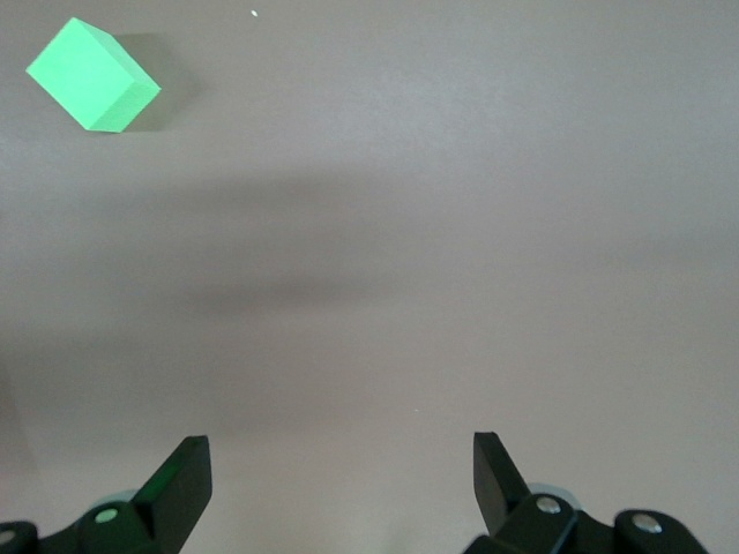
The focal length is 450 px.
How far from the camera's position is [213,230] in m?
0.46

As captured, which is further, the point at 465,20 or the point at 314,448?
the point at 314,448

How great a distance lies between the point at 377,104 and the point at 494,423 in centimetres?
39.6

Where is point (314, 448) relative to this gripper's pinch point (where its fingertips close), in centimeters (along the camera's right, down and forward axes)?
(-6.0, 14.8, 38.1)

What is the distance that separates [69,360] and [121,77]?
0.32 meters

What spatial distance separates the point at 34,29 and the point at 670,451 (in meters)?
0.85

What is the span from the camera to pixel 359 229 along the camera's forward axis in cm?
47.3

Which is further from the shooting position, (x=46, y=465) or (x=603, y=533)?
(x=46, y=465)

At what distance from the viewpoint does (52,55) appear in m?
0.36

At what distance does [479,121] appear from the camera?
450mm

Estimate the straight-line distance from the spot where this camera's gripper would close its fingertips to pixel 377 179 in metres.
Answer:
0.34

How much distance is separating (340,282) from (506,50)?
0.939 feet

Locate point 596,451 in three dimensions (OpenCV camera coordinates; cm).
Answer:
(29.0, 22.4, 57.3)

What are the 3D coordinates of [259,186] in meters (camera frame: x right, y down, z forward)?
(-0.115, -0.094, 0.454)

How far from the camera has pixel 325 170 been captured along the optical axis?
1.489 ft

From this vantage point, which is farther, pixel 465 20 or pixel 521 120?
pixel 521 120

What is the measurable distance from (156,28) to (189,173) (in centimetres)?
13.3

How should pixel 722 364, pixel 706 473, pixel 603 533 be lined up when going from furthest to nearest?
pixel 706 473 → pixel 722 364 → pixel 603 533

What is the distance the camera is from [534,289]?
1.653ft

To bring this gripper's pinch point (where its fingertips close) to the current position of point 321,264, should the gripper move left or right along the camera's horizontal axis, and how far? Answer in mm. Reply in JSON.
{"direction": "left", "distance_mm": 44}

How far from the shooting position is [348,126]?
444 mm

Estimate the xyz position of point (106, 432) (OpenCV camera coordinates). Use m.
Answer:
(-0.314, 0.181, 0.523)

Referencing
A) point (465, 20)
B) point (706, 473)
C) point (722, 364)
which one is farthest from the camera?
point (706, 473)

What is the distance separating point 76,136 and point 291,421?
378 mm

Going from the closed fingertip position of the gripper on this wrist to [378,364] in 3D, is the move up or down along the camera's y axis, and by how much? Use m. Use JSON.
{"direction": "down", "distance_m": 0.039}

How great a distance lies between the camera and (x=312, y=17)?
0.41 meters

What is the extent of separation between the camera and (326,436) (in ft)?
1.78
